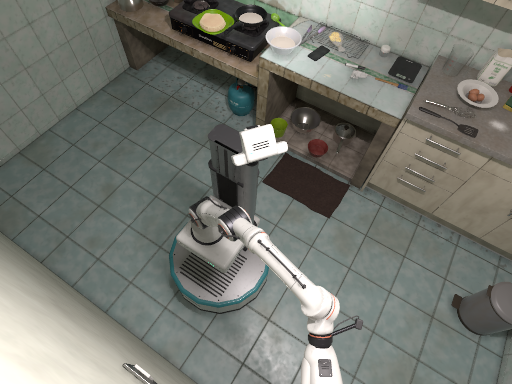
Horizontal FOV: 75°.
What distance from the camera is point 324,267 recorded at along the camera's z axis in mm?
2338

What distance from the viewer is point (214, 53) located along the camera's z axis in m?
2.519

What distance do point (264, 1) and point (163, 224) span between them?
186.7 cm

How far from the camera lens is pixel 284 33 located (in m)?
2.281

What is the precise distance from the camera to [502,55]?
6.343ft

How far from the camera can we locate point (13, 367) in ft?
1.109

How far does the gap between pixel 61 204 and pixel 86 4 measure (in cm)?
157.4

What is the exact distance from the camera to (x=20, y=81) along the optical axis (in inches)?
97.13

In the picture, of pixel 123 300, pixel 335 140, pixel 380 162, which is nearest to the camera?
pixel 123 300

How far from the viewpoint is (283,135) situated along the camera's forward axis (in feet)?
9.435

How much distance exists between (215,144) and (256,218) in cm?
49.4

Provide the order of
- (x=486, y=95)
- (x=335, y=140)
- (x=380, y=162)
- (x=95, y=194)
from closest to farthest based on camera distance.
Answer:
(x=486, y=95) < (x=380, y=162) < (x=95, y=194) < (x=335, y=140)

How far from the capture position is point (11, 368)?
33.2 centimetres

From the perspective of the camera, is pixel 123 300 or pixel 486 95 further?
pixel 123 300

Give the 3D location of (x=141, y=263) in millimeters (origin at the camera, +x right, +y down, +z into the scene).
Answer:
(-790, 493, 2300)

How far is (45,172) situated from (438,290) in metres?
3.057

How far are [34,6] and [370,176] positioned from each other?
2658mm

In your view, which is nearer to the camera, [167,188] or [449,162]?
[449,162]

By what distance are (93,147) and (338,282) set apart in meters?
2.223

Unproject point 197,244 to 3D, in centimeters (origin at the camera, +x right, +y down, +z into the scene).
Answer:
(-28.0, 25.1, 159.7)

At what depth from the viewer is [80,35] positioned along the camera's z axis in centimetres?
269.9

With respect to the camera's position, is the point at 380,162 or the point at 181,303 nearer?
the point at 181,303

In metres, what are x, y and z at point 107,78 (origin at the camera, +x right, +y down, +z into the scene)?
(-1.402, -1.071, 3.148)
